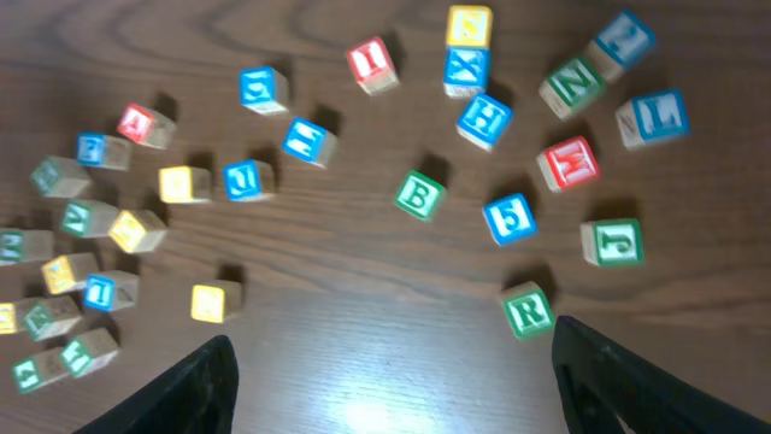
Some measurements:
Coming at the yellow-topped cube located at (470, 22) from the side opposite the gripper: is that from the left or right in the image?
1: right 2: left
1
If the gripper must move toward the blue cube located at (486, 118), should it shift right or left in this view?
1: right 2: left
1
